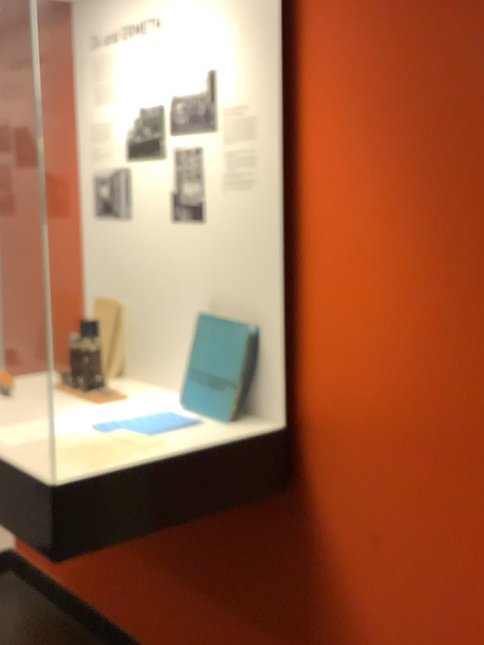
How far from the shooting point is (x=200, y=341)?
2.03 meters

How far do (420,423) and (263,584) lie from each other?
2.24 ft

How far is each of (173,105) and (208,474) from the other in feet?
3.08

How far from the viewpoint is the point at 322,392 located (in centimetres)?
185

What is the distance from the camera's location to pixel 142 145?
229cm

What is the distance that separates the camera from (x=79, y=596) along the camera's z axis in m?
2.83

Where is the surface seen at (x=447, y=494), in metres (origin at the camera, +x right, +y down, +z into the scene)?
(0.39, 0.32, 1.62)

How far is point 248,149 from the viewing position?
6.28ft

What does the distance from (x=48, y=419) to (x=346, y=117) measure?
0.96 meters

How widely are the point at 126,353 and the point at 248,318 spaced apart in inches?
23.4

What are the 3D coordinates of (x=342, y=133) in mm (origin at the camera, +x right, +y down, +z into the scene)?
(205, -386, 1722)

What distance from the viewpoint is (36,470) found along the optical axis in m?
1.67

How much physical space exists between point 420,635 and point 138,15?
1.64m

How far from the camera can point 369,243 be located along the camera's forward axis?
5.58 feet

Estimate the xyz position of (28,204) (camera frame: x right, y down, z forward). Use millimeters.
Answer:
(-744, -413, 2935)

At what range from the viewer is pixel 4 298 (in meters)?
3.14

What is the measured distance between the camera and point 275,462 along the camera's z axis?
6.32 feet
